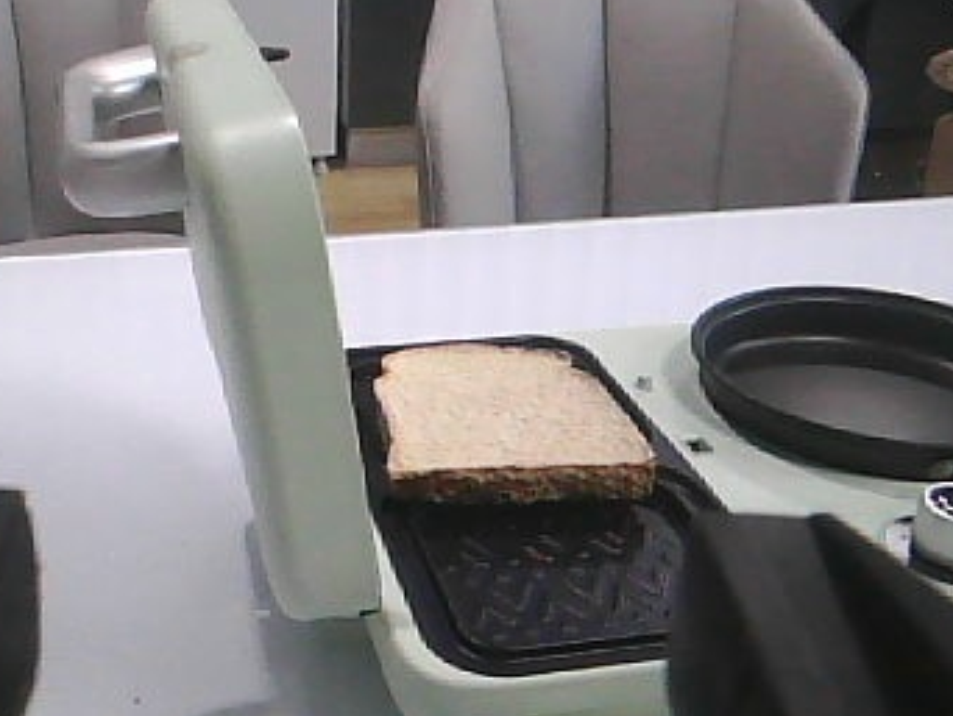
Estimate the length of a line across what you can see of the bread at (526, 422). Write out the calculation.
True size ≈ 10.1 cm
Opposite edges: (385, 422), (631, 422)
Apparent size = 631 - 385 = 246 px
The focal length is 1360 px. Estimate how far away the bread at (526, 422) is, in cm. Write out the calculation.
Depth = focal length · true size / apparent size = 1360 · 10.1 / 246 = 55.8 cm
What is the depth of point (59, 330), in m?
0.820
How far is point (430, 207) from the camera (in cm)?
138.0
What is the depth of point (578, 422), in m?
0.562
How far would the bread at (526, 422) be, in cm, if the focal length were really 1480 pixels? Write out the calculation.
Depth = focal length · true size / apparent size = 1480 · 10.1 / 246 = 60.8 cm
